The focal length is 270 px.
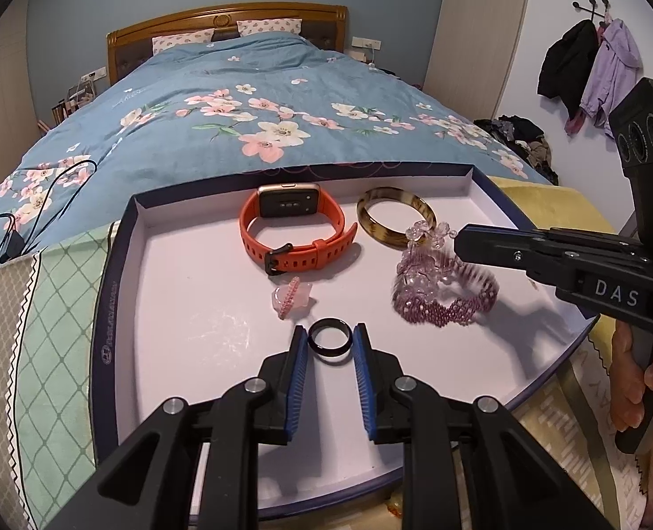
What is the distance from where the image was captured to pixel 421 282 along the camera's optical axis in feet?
0.502

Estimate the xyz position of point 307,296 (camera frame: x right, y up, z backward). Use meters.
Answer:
(-0.010, -0.017, -0.145)

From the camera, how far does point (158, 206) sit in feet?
0.529

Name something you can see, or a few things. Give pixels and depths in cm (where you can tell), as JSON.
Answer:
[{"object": "tortoiseshell bangle", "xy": [392, 221]}, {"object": "purple beaded bracelet", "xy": [446, 296]}, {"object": "black ring", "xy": [330, 339]}, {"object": "pink ring", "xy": [290, 299]}, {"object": "blue floral duvet", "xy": [238, 124], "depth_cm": 40.9}, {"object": "orange smartwatch", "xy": [296, 234], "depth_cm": 17.9}]

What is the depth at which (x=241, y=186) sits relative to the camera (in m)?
0.176

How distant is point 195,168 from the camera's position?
33.0cm

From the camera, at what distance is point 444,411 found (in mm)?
63

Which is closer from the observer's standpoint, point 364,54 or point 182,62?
point 182,62

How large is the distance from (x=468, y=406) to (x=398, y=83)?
49.07 inches

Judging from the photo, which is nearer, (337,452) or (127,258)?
(337,452)

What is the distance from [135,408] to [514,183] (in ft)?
1.355

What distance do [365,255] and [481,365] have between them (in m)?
0.100

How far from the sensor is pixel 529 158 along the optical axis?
1104 mm

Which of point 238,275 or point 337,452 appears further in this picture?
point 238,275

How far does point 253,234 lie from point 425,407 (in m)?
0.148

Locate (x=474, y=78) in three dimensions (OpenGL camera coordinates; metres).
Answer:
(1.119, 1.418, -1.477)

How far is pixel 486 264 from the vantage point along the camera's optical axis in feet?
0.422

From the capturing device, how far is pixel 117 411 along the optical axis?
0.079 meters
